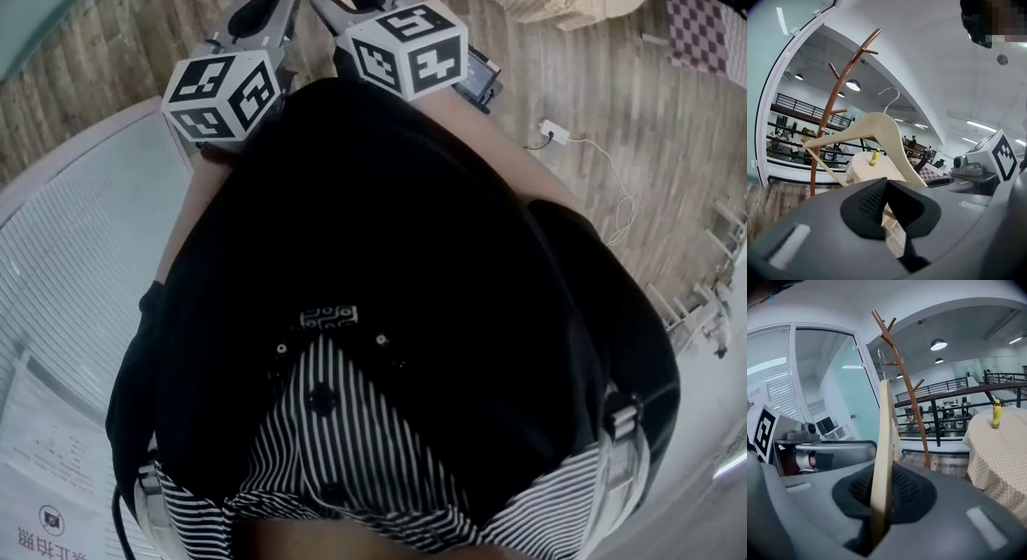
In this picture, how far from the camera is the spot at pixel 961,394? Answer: approx. 2.7 ft
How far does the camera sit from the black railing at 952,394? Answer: approx. 2.9 ft
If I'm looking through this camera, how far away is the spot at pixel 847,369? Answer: approx. 4.5 ft
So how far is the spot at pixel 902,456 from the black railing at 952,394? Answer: approx. 4.5 ft
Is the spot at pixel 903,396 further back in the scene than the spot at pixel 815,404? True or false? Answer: true
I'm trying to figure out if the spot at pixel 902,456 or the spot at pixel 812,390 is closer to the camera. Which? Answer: the spot at pixel 902,456
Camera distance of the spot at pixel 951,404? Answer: approx. 21.9 ft
